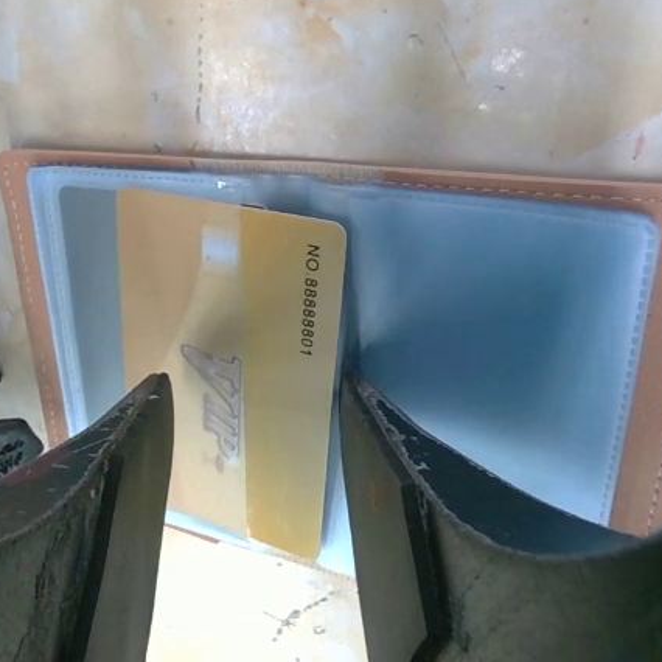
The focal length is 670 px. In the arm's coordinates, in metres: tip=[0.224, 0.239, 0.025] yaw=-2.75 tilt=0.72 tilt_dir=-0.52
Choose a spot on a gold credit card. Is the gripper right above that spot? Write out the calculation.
Gold credit card: pixel (230, 289)
Where the gripper would land: (262, 381)
Offset right in the picture: about -0.007 m
Offset up in the picture: about 0.021 m
Picture right, in the arm's axes = (cos(yaw), sin(yaw)) = (cos(-2.75), sin(-2.75)) = (-0.924, -0.382)
Picture up, in the arm's axes = (-sin(yaw), cos(yaw)) = (0.382, -0.924)
Move = offset right * picture right + offset up * picture up = -0.007 * (-0.924, -0.382) + 0.021 * (0.382, -0.924) = (0.014, -0.017) m
Target = tip + move = (0.224, 0.239) + (0.014, -0.017) = (0.238, 0.222) m
Length of the move = sqrt(0.014^2 + (-0.017)^2) = 0.022 m
Lined up (within 0.02 m)? 0.022 >= 0.02, so no
